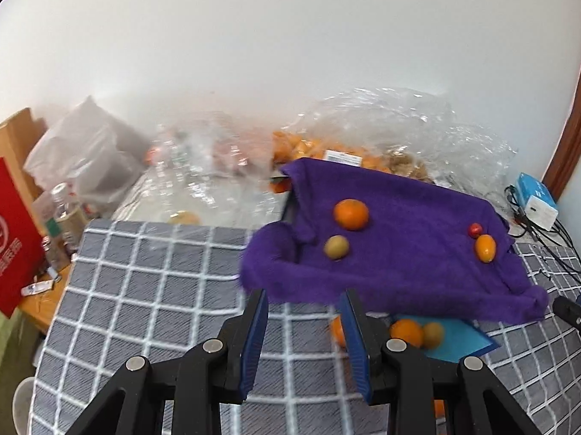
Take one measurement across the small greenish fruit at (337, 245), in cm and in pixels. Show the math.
Actual span ≈ 2.7 cm
Edges: (327, 256), (345, 238)
Apparent span = √((345 - 327)² + (256 - 238)²) = 25 px
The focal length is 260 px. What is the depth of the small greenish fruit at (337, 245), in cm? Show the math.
Distance from the camera = focal length · actual span / apparent span = 260 · 2.7 / 25 = 28.1 cm
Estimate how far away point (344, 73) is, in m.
0.403
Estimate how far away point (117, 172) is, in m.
0.406
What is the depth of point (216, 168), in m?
0.321
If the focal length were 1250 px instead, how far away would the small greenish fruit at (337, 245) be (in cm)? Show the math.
Distance from the camera = focal length · actual span / apparent span = 1250 · 2.7 / 25 = 135.0 cm
